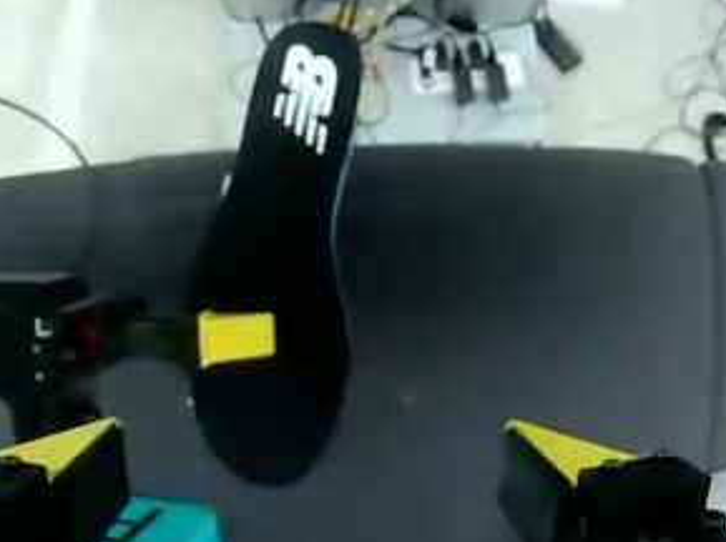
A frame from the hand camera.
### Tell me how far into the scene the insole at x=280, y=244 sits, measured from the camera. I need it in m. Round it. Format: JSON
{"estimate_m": 0.28}

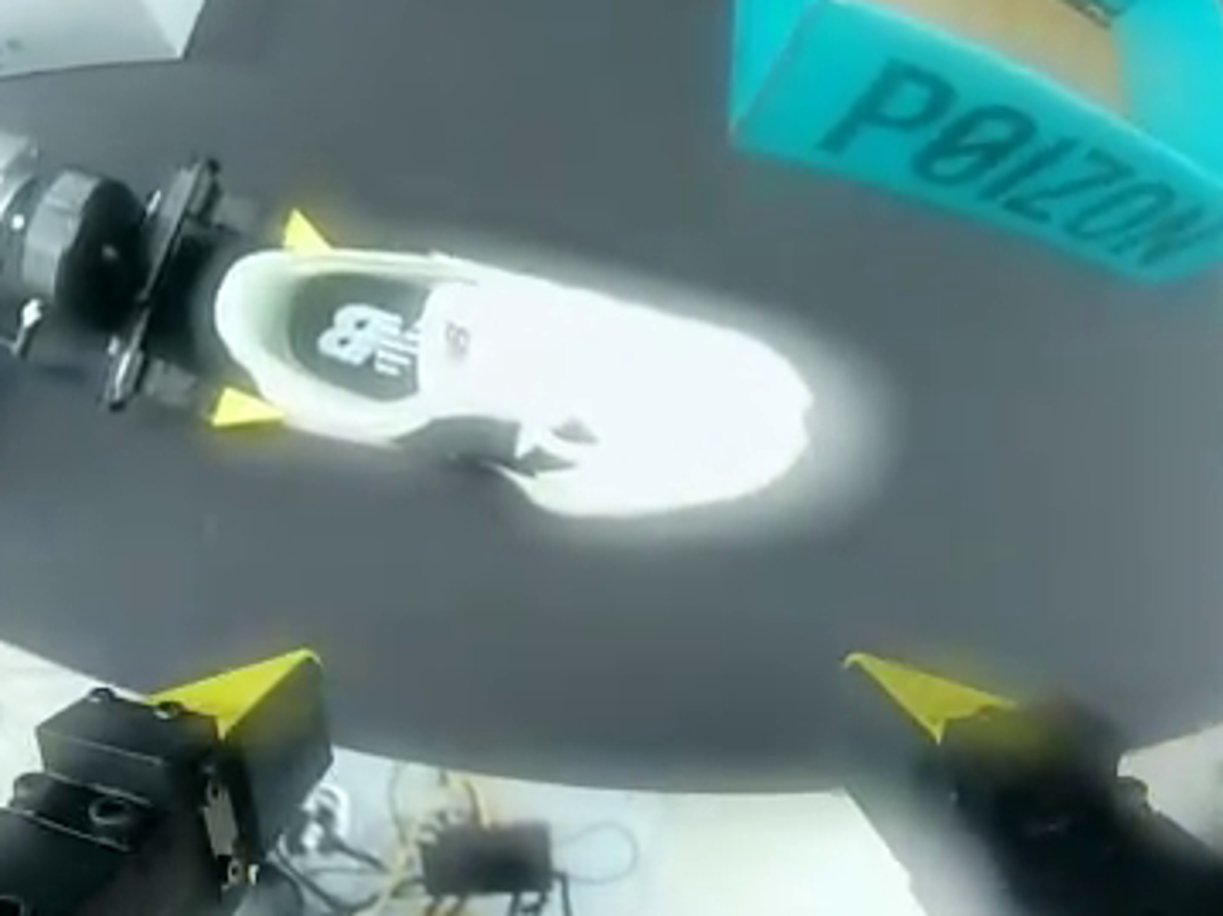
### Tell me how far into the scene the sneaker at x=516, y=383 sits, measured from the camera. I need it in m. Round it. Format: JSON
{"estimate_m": 0.31}

